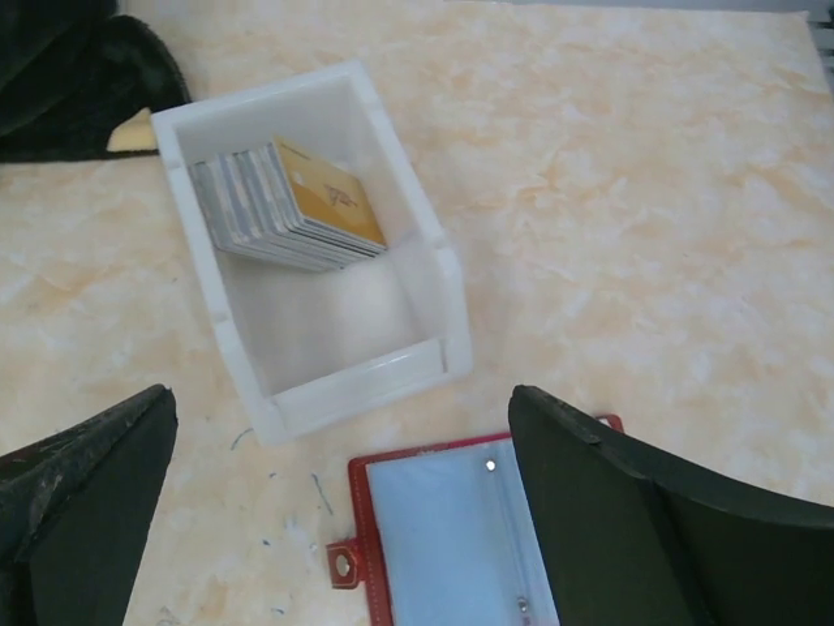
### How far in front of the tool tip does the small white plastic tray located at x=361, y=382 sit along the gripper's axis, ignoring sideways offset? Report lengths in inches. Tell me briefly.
3.2 inches from the fingertips.

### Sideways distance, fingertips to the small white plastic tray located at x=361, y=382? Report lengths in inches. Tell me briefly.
0.2 inches right, more or less.

